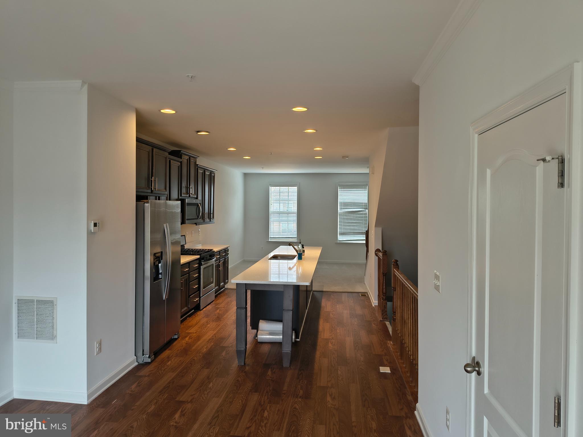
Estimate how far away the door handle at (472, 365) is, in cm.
198.4
